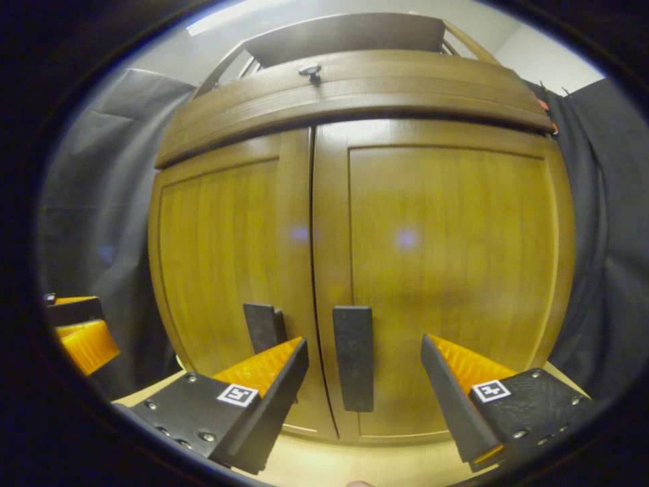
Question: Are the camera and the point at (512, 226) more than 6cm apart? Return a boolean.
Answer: True

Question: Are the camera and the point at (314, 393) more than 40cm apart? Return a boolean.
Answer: False

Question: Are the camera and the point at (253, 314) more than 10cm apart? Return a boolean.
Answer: True

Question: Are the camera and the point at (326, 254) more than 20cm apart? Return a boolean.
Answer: False

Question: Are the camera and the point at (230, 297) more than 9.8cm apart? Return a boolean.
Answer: True

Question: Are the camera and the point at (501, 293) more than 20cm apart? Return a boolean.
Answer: False

